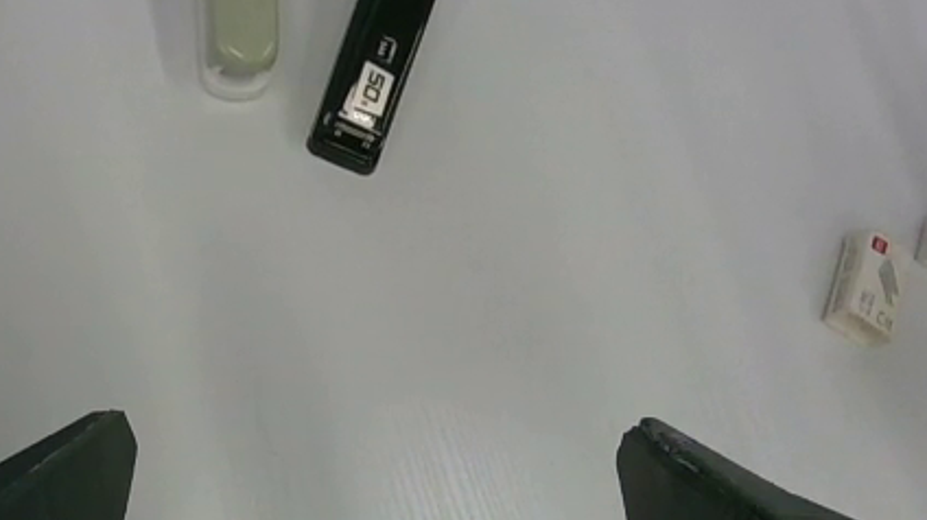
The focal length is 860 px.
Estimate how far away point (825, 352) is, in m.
0.428
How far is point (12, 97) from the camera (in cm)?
34.4
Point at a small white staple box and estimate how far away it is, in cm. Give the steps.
Location: (871, 274)
Edge pixels: (833, 278), (901, 296)
Span in pixels = sqrt((901 - 833)^2 + (296 - 278)^2) = 70 px
Actual span ≈ 3.4 cm
Depth = focal length * actual span / span in pixels = 860 * 3.4 / 70 = 41.8 cm
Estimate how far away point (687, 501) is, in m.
0.116
